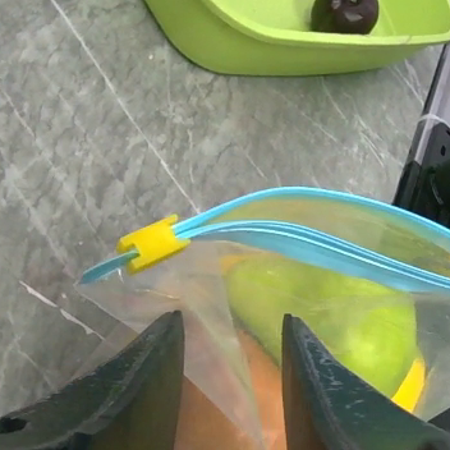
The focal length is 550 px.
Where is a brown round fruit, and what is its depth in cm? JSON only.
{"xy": [345, 5], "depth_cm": 51.5}
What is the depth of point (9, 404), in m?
0.286
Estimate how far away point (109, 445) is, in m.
0.075
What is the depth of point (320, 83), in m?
0.536
